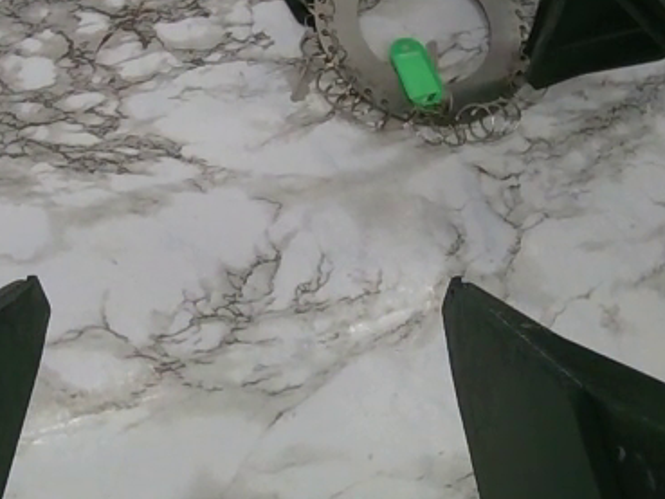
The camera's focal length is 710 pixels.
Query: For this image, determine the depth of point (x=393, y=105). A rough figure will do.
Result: 41 cm
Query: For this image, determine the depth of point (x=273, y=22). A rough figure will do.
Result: 42 cm
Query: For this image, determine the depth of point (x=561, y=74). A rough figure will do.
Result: 40 cm
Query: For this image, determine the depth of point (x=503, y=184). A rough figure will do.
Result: 42 cm
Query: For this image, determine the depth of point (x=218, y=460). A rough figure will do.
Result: 34 cm
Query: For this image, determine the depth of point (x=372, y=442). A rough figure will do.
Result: 35 cm
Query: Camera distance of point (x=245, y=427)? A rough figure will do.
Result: 34 cm
